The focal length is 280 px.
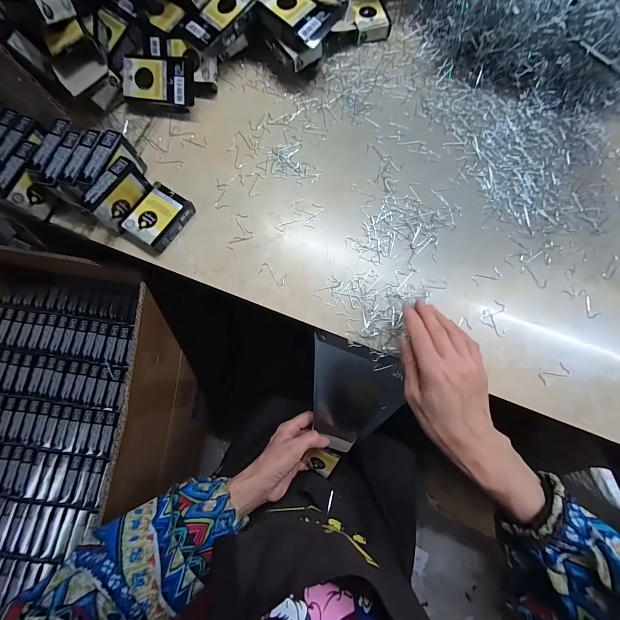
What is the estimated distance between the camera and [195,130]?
38.7 cm

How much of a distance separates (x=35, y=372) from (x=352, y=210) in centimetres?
60.0

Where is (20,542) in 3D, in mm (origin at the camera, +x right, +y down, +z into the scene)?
(-451, 362, 431)

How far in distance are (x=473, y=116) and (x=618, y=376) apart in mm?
378

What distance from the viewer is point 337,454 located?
1.272 ft

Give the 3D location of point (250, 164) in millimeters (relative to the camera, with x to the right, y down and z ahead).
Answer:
(-80, -198, 376)

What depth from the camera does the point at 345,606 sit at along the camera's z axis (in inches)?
9.40

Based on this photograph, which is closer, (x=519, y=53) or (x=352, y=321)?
(x=352, y=321)

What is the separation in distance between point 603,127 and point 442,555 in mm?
1177

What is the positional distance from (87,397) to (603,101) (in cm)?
89.9

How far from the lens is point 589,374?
1.045 ft

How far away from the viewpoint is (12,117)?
31.9 cm

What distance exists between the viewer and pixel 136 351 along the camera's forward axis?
14.51 inches

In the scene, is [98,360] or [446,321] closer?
[446,321]

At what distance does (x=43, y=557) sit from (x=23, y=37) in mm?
714

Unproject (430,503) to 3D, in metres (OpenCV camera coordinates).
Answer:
(0.378, 0.607, 0.869)

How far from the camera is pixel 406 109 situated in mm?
395

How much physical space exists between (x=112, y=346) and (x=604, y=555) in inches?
25.26

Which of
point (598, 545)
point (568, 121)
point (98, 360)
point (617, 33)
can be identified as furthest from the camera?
point (98, 360)

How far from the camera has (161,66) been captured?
360 millimetres

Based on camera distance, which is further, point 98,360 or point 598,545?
point 98,360

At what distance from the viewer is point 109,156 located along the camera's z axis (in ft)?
1.023

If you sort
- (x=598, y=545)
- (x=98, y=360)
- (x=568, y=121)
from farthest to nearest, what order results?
(x=98, y=360) > (x=568, y=121) > (x=598, y=545)
